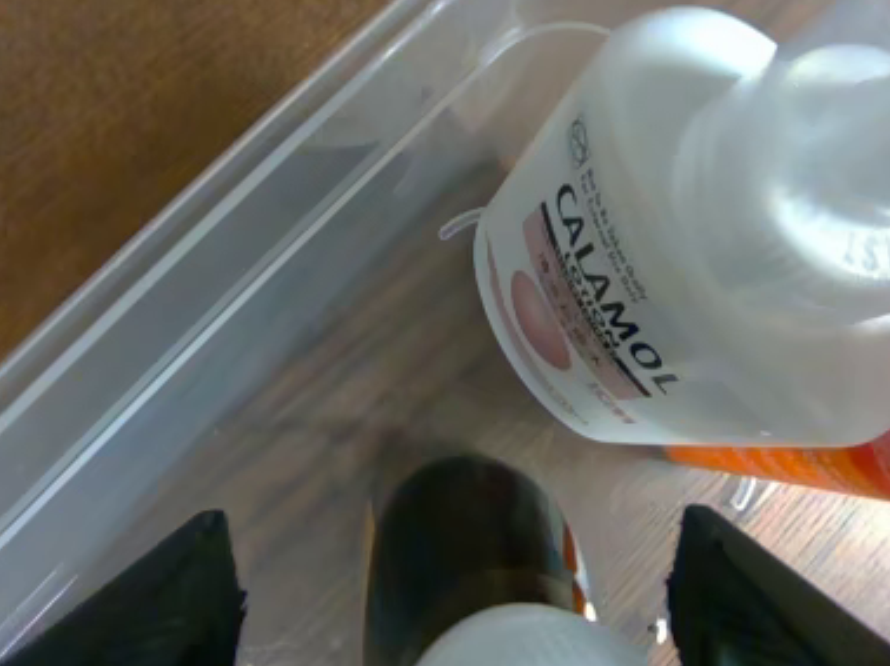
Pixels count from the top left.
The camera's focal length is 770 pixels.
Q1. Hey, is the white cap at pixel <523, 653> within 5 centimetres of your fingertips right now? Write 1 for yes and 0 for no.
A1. 1

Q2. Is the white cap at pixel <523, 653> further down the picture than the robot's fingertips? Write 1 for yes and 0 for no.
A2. 1

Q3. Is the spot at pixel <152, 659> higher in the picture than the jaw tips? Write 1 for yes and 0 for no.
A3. 0

